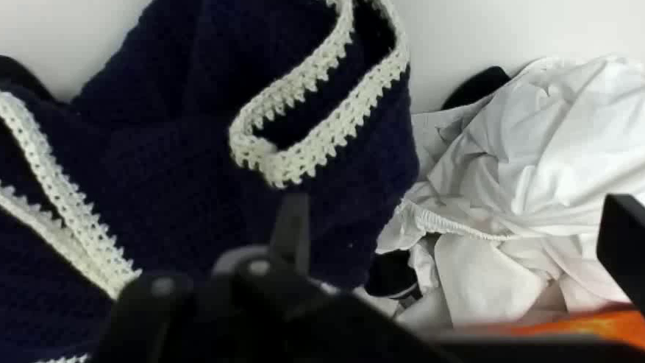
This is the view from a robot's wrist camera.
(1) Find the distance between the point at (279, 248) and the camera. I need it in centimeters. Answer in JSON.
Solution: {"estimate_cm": 12.7}
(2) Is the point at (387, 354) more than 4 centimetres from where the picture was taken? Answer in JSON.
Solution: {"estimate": true}
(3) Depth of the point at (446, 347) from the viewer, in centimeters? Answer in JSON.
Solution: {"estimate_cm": 9.5}
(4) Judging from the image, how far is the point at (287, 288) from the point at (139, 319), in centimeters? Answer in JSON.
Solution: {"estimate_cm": 2.8}
